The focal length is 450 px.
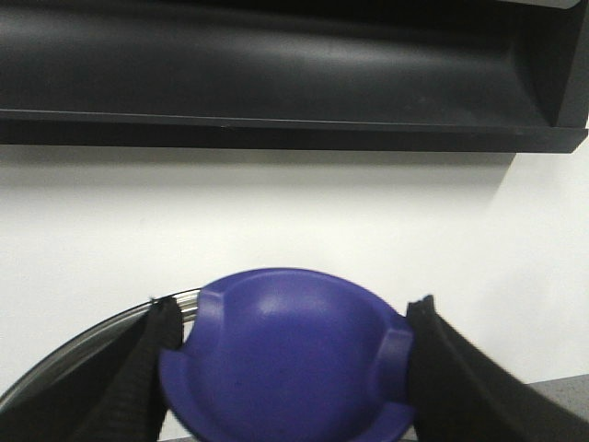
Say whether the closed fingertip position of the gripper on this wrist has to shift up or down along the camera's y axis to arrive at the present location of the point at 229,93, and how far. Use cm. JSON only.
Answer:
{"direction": "up", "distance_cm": 11.6}

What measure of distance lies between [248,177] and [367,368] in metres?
0.306

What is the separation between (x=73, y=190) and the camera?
364 mm

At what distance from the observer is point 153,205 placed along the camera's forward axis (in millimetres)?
384

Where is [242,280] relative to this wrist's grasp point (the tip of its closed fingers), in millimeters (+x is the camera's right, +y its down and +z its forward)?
(-14, -12, 7)

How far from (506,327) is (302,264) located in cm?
26.9

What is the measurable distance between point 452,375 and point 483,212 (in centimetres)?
43.6

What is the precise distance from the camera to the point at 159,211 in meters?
0.387

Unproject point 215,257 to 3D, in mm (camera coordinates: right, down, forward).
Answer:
(-72, 49, 410)

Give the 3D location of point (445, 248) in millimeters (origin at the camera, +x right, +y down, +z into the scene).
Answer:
(160, 48, 482)

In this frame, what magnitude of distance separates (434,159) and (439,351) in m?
0.389

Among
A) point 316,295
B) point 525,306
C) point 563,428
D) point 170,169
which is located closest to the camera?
point 563,428

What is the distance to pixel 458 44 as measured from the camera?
412 millimetres

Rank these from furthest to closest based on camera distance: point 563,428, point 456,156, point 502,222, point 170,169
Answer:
point 502,222
point 456,156
point 170,169
point 563,428

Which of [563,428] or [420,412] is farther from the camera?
[420,412]

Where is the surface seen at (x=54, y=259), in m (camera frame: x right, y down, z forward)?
(-0.194, 0.046, 0.370)

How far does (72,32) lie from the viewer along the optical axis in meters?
0.323

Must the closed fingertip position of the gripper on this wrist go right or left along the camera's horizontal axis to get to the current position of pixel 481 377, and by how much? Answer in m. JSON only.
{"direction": "right", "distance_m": 0.033}

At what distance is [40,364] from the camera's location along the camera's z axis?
0.149 m

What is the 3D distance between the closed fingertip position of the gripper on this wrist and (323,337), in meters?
0.009

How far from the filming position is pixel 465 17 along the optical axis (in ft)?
1.337

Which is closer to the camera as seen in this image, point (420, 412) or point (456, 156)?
point (420, 412)

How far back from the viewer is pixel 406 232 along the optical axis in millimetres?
463

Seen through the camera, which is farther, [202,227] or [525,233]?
[525,233]

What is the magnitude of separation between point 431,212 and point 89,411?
435 millimetres

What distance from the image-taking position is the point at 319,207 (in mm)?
430

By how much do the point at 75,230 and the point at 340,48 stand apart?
0.263m
